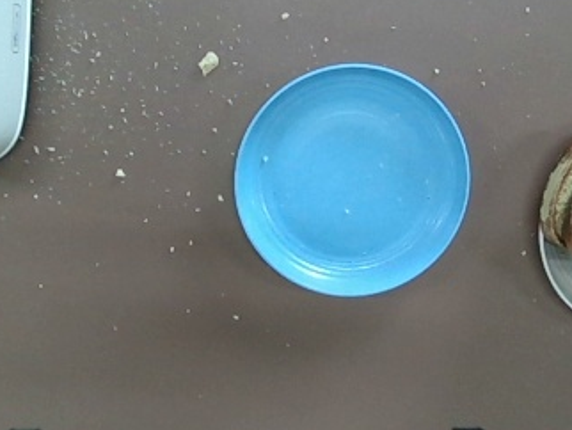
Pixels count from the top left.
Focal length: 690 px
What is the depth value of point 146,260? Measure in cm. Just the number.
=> 61.5
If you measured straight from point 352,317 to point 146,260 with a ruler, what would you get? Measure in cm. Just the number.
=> 19.2
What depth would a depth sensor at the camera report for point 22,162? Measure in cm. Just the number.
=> 59.4
